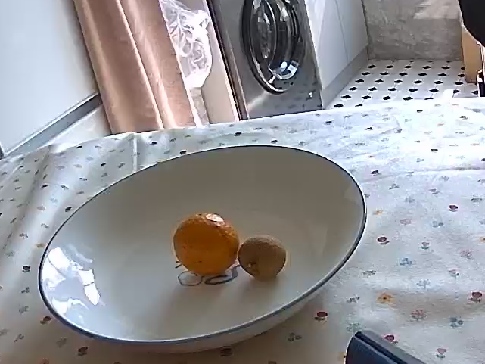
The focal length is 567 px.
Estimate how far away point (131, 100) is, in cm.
140.4
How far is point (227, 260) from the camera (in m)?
0.34
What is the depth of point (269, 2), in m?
1.91
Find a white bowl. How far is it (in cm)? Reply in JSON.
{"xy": [116, 244], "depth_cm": 40.6}
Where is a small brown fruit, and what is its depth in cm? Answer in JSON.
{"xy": [262, 257], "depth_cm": 33.2}
